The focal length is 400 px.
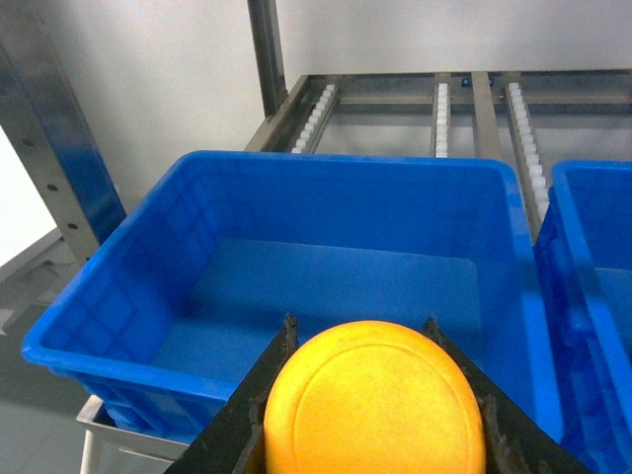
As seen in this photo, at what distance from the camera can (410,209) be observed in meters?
0.51

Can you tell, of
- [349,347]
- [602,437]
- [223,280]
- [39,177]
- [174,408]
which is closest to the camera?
[349,347]

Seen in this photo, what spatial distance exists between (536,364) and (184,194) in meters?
0.45

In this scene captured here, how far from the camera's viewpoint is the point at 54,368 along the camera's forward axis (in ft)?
1.08

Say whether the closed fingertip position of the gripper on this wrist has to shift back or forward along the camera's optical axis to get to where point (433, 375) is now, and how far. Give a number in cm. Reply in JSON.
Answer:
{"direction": "back", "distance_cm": 3.4}

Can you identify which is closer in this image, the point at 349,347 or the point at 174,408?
the point at 349,347

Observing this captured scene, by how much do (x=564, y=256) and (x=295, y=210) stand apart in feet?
1.09

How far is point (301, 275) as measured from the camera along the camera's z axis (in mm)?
570

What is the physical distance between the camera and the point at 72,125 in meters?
0.41

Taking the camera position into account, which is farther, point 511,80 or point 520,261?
point 511,80

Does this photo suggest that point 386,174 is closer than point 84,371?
No

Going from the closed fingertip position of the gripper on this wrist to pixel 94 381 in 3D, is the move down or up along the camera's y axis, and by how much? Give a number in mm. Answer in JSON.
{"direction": "down", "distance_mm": 91}

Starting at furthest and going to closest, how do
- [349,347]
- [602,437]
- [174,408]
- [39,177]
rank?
[39,177]
[174,408]
[602,437]
[349,347]

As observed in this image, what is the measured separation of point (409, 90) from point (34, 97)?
854mm

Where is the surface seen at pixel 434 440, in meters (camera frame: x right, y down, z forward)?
(0.018, 0.031, 0.063)

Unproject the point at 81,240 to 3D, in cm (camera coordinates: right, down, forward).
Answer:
(-27.9, -0.9, 46.2)

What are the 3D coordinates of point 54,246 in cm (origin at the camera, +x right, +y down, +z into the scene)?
(-58.9, -0.4, 87.9)

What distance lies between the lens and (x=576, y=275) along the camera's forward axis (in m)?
0.33

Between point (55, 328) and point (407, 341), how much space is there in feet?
1.29

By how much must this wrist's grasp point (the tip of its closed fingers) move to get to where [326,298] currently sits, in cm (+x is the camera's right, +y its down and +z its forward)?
(-0.1, 4.6, 43.8)

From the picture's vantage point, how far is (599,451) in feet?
1.00

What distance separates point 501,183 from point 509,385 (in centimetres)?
21.7

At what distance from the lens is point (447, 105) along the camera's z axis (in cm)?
90.9

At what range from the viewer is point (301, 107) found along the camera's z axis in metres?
0.99

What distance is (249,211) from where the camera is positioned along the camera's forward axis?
58.2 cm

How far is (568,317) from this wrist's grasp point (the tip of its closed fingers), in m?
0.31

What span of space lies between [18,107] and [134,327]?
250mm
